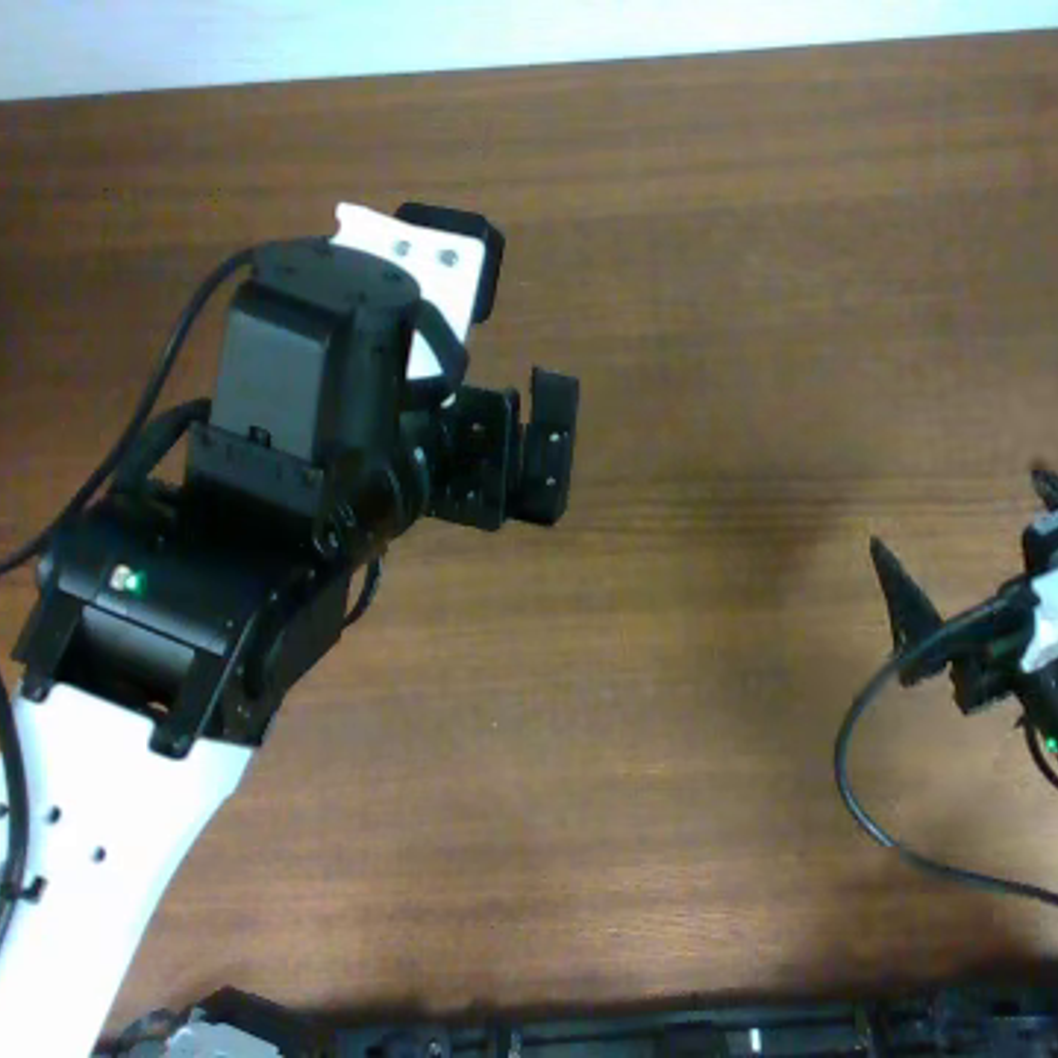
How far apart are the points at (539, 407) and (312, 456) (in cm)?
15.2
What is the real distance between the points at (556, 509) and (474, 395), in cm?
6.6
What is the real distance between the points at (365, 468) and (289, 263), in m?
0.084
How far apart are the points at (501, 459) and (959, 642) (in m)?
0.258
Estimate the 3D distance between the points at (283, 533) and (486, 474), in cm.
12.8
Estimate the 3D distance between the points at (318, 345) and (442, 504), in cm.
16.5
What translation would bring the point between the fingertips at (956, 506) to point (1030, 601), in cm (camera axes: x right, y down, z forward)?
2.0, 4.8, -6.5
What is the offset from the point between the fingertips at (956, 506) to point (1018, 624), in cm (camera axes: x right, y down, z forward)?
1.3, 5.9, -7.0
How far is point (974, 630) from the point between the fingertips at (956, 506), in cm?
9.3
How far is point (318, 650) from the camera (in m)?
0.452
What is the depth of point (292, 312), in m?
0.421
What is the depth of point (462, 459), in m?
0.566
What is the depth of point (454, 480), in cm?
57.1
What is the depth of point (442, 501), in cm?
57.7
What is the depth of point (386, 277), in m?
0.461
